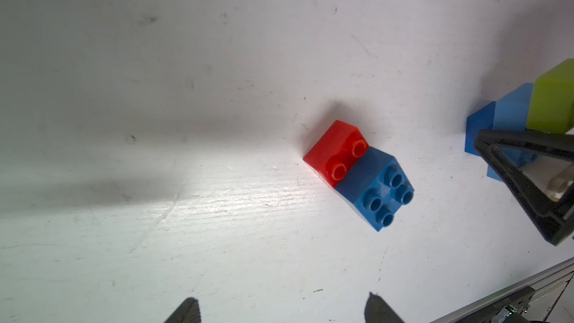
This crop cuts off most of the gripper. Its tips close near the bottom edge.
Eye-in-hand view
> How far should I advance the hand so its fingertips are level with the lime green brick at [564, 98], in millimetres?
79 millimetres or so.
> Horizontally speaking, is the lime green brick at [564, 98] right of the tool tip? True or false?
True
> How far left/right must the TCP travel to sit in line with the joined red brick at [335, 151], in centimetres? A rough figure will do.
Just about 3 centimetres right.
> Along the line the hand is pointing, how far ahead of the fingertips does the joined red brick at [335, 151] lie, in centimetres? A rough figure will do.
The joined red brick at [335, 151]: 6 centimetres.
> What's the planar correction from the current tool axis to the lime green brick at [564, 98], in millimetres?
Shift 163 millimetres right and 64 millimetres up.
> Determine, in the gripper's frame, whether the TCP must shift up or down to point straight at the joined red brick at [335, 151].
Shift up.
